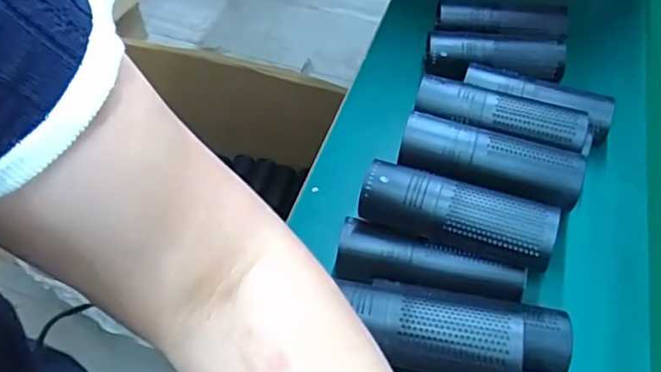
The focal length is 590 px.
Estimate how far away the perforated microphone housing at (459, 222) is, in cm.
50.5
